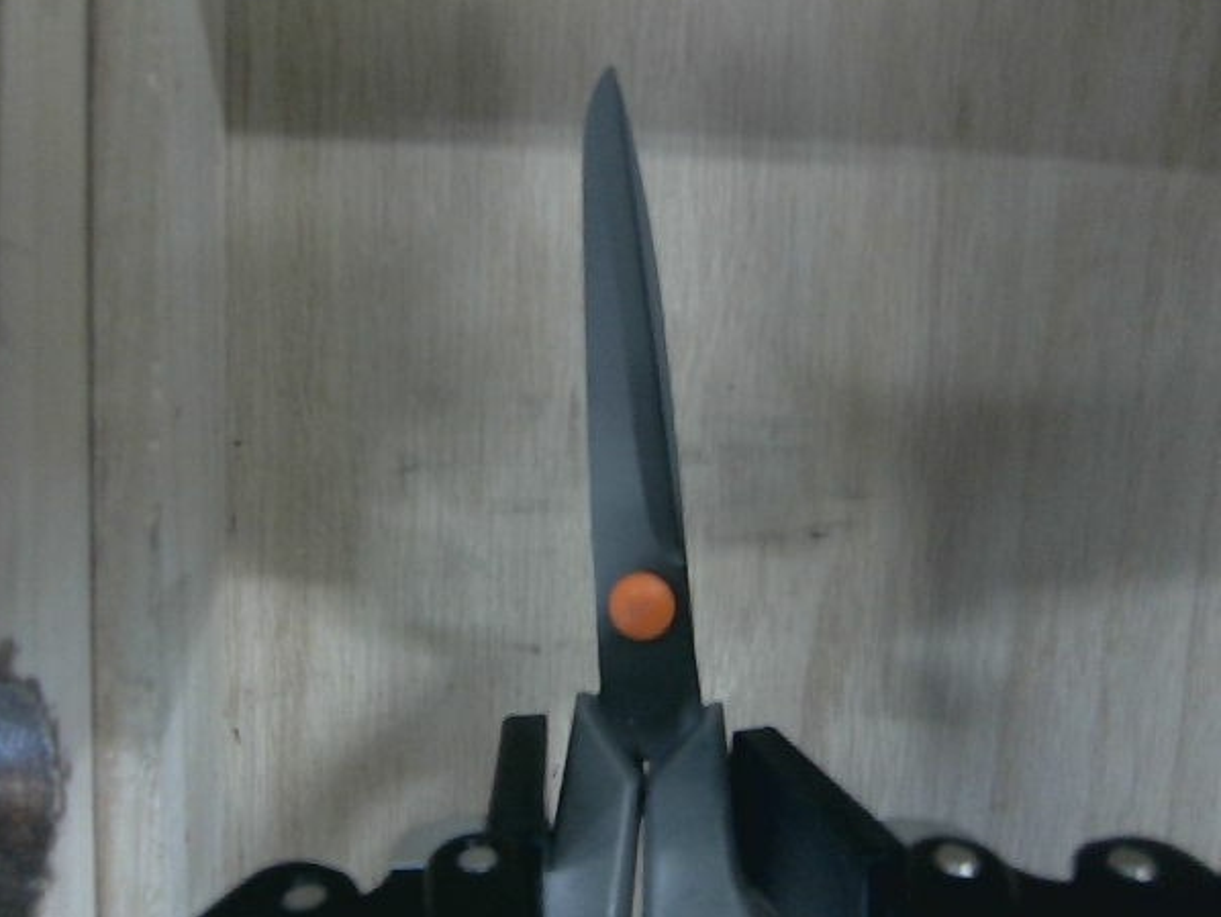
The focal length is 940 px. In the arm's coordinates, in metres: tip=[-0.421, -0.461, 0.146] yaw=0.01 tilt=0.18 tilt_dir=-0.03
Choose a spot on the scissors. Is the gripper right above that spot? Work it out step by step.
Scissors: at (629, 452)
Going straight down, the gripper lands at: (646, 773)
Error right in the picture ≈ -0.004 m
Error up in the picture ≈ 0.057 m
Picture right, in the arm's axes = (cos(yaw), sin(yaw)) = (cos(0.01), sin(0.01)) = (1.000, 0.010)
Picture up, in the arm's axes = (-sin(yaw), cos(yaw)) = (-0.010, 1.000)
Move = error right · picture right + error up · picture up = -0.004 · (1.000, 0.010) + 0.057 · (-0.010, 1.000) = (-0.005, 0.057) m
New position = tip + move = (-0.421, -0.461) + (-0.005, 0.057) = (-0.426, -0.404) m
Distance to move = √((-0.005)² + 0.057²) = 0.057 m
Lined up (within 0.02 m)? 0.057 ≥ 0.02, so no
